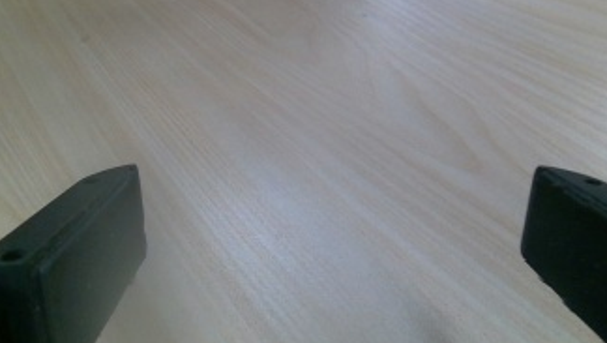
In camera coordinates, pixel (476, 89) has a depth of 19 centimeters.
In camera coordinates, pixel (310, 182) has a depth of 17 centimeters.
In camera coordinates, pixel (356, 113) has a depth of 19 centimeters.
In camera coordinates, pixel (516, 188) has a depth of 16 centimeters.
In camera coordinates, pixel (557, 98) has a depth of 19 centimeters.
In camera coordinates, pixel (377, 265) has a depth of 15 centimeters.
